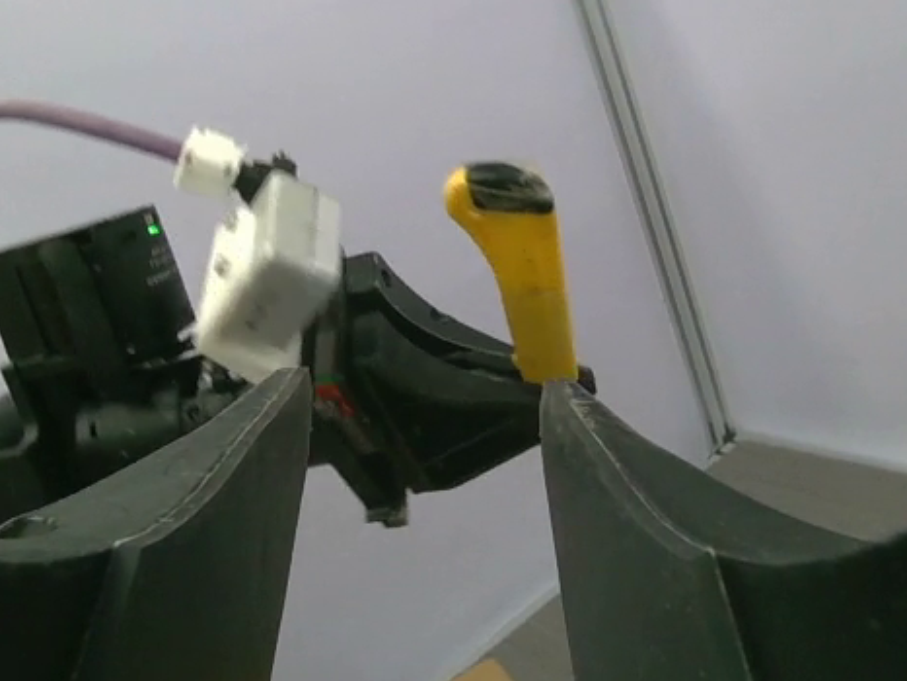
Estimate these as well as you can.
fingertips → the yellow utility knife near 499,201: 93 mm
